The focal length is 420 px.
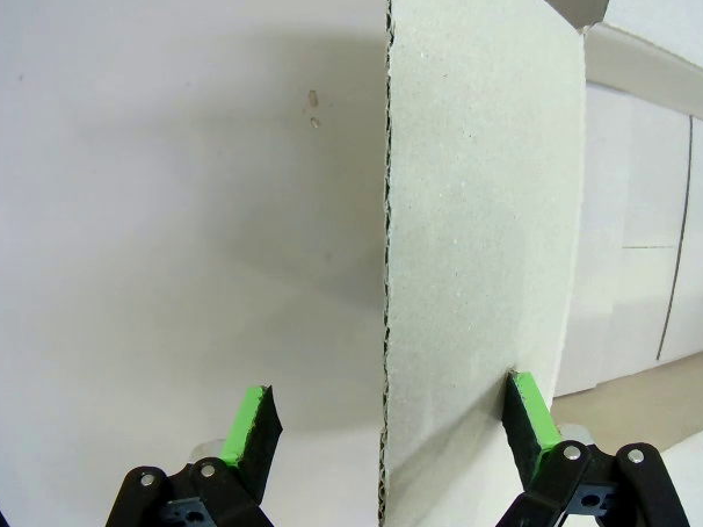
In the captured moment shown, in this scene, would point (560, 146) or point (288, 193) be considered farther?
point (288, 193)

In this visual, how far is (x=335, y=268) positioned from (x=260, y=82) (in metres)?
0.12

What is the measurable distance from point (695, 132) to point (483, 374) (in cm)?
35.2

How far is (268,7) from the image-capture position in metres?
0.21

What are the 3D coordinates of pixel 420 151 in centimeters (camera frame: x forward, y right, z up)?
(10.5, 1.8, 2.9)

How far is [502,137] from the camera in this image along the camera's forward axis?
4.56 inches

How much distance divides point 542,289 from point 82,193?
0.24 metres

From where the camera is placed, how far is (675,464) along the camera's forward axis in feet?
0.71

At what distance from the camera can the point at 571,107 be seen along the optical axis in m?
0.13

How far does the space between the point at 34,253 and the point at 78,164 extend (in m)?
0.07

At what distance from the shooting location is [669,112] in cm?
27.2

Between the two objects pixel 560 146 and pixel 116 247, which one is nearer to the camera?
pixel 560 146

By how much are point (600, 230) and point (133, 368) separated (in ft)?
1.13

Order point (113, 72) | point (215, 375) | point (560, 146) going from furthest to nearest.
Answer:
1. point (215, 375)
2. point (113, 72)
3. point (560, 146)

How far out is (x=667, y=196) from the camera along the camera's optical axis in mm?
289

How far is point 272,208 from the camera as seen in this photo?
23.6 centimetres

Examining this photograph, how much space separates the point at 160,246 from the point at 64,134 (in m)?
0.09

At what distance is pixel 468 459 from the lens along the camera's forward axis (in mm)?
134

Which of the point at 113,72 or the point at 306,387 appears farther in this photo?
the point at 306,387

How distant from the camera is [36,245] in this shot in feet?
0.70

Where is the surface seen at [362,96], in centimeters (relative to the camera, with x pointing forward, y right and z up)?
(23.0, 0.6, 9.6)

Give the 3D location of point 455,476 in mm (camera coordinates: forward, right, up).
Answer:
(133, 37, -76)

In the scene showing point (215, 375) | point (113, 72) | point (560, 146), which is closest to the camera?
point (560, 146)
